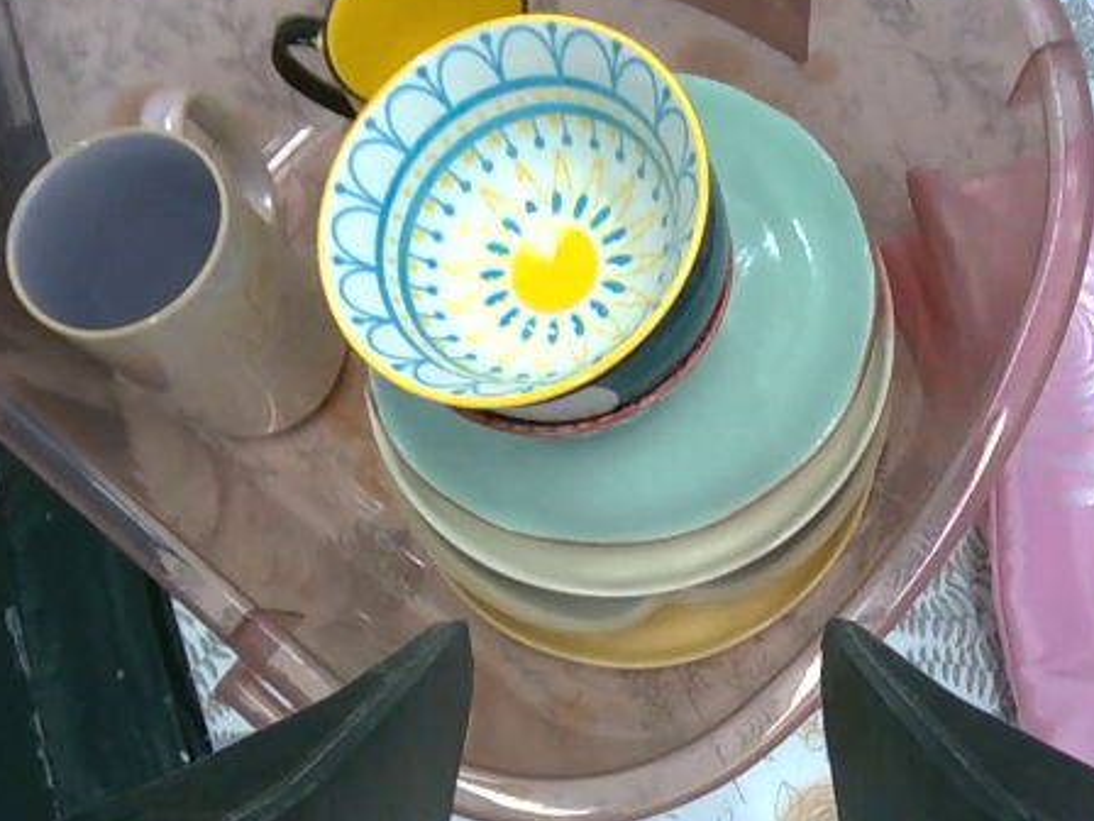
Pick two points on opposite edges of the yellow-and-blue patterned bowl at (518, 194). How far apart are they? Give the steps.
Real size ≈ 12.0 cm
Edges: (367, 360), (661, 66)
Size in the image = √((661 − 367)² + (360 − 66)²) = 416 px
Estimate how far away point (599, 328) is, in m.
0.311
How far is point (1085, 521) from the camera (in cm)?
38.7
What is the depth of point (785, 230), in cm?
36.7
